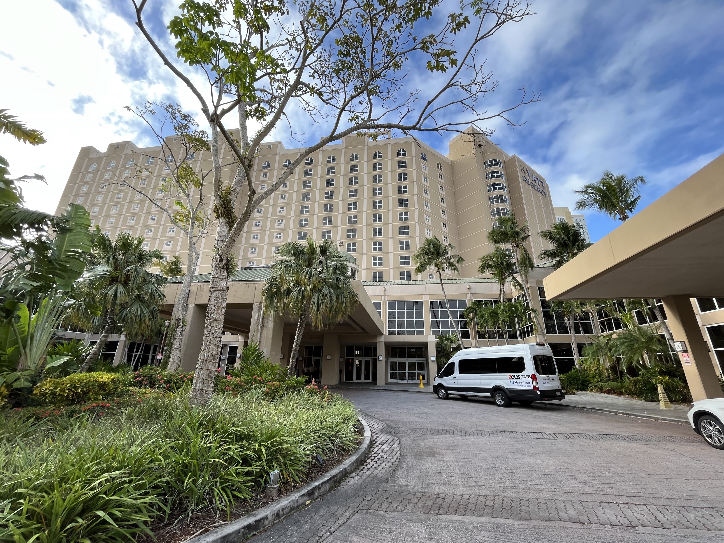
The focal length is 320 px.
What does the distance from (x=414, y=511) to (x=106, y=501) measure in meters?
3.09

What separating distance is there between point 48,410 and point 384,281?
28.8 meters

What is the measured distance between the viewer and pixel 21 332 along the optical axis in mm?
7891

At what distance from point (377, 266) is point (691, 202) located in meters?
37.4

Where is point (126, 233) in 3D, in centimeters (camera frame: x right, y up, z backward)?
(-920, 148, -1254)

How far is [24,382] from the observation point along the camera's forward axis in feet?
24.2

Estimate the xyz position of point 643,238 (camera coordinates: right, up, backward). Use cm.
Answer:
(649, 76, -740)

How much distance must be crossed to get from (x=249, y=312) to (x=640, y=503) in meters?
19.3

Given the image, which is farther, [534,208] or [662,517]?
[534,208]

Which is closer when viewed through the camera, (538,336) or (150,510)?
(150,510)

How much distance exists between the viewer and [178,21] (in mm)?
5270

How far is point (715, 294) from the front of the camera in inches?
467

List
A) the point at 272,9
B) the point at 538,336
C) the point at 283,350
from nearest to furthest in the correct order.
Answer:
the point at 272,9, the point at 538,336, the point at 283,350

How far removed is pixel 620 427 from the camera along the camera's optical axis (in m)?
9.22

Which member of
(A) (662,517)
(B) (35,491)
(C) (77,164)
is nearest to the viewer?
(B) (35,491)

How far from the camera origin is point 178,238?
49500 mm

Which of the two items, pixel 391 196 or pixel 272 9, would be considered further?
pixel 391 196

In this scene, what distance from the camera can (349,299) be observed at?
14188 millimetres

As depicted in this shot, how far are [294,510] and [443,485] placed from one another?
2.16 m

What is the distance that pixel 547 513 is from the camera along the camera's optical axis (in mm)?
3689

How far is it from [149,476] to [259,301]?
38.6 feet

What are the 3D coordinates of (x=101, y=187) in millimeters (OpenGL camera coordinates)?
(-44728, 14436, -55188)

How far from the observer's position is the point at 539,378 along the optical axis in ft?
40.5
